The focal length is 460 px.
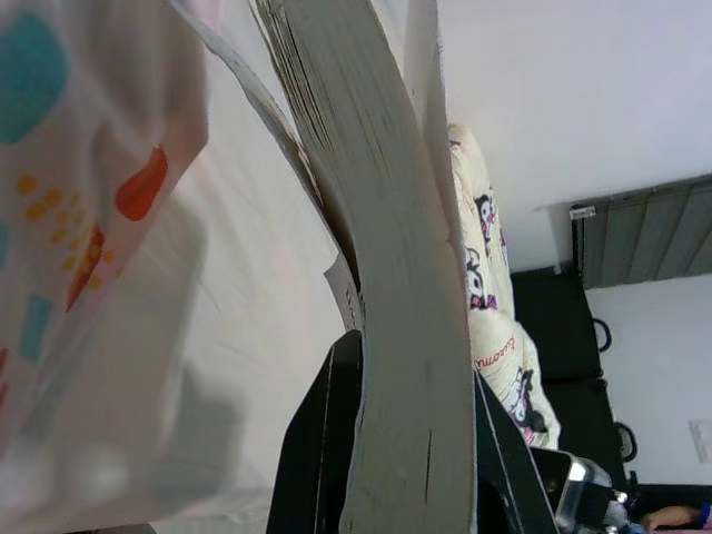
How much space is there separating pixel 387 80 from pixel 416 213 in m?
0.023

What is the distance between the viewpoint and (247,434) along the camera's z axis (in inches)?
12.61

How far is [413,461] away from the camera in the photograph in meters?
0.068

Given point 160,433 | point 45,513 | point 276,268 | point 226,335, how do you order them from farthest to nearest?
point 276,268 > point 226,335 > point 160,433 > point 45,513

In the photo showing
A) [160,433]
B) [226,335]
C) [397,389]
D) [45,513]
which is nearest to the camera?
[397,389]

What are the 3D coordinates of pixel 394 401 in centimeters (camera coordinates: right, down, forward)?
(0.5, 2.1, 7.0)

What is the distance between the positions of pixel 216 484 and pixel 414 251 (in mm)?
285

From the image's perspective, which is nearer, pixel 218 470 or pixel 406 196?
pixel 406 196

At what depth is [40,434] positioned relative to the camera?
19.6 centimetres

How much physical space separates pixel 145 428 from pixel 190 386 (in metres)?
0.036

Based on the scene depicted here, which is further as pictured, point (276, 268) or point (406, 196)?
point (276, 268)

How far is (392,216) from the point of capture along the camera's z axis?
0.248ft

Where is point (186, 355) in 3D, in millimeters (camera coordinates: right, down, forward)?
(-104, 54, 271)

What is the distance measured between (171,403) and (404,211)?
23.6 centimetres

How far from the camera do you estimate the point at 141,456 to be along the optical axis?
24.3 centimetres

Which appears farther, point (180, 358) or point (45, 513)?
point (180, 358)

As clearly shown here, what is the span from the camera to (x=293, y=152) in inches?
3.42

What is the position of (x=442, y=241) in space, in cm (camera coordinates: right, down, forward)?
(1.3, -0.4, 7.3)

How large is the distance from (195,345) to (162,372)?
2.7cm

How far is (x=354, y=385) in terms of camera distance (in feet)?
0.265

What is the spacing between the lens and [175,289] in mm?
267

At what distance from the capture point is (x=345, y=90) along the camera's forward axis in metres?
0.078
